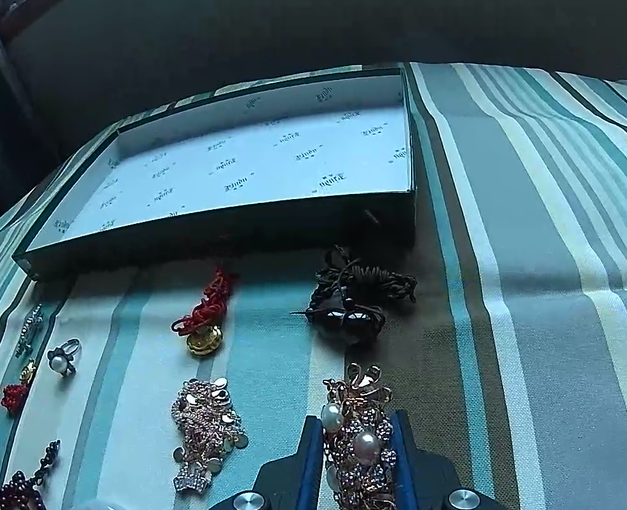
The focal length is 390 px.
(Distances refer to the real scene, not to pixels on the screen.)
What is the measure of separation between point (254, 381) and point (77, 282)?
0.192 metres

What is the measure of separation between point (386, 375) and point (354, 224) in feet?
0.276

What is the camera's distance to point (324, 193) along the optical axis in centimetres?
26.3

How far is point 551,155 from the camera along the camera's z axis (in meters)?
0.256

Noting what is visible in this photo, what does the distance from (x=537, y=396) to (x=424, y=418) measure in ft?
0.162

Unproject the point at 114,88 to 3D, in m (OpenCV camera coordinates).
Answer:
(-0.480, -0.418, 0.794)

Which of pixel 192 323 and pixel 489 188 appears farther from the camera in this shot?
pixel 489 188

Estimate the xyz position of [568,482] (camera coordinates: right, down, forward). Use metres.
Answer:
(0.095, 0.082, 0.105)

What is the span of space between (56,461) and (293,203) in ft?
0.639

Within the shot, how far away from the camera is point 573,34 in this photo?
54.9 cm

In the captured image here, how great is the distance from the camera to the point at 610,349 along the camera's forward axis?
138 mm

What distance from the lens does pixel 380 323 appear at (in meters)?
0.167

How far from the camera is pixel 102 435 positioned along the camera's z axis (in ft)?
0.551

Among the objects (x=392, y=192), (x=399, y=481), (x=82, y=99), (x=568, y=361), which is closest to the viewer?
(x=399, y=481)

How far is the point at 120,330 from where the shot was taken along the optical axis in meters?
0.218

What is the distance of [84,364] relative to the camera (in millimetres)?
206

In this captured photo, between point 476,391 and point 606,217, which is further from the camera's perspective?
point 606,217

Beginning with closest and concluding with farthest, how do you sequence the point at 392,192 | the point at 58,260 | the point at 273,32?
the point at 392,192 < the point at 58,260 < the point at 273,32

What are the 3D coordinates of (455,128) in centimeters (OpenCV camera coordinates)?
(11.6, -11.2, 30.7)

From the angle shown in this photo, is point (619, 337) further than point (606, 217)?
No

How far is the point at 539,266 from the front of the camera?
181mm

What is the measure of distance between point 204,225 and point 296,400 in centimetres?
11.6

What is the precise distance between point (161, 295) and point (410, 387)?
159 millimetres
